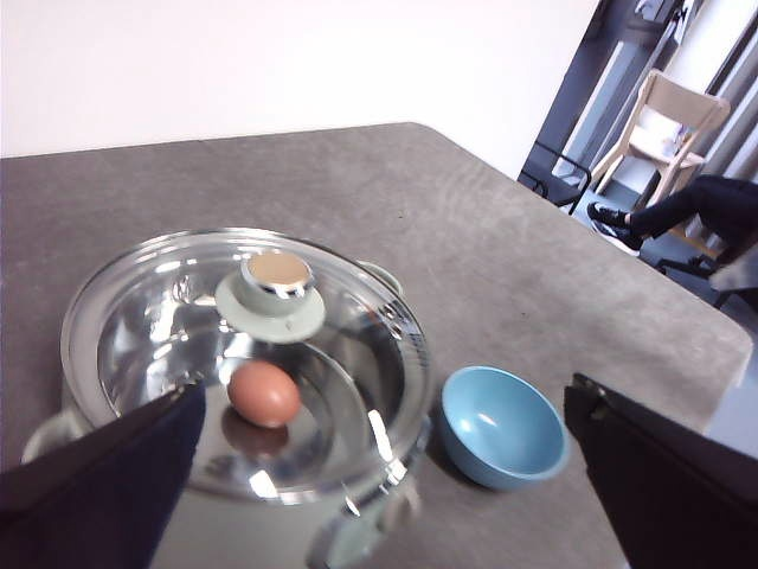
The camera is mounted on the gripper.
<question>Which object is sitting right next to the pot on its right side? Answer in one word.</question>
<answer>Bowl</answer>
<question>how far ahead along the gripper direction is the egg at pixel (263, 392)</question>
<answer>234 millimeters</answer>
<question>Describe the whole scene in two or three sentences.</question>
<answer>A pot with a clear lid stands on a dark grey table, with a reddish-brown egg visible at the lid and a small blue bowl beside it. Dark gripper fingers come in from the lower left and right. In the background there is a white wall, a light wooden chair and the leg of someone seated.</answer>
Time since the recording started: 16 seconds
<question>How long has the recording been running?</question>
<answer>16 seconds</answer>
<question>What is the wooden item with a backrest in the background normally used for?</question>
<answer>It is normally used for sitting on.</answer>
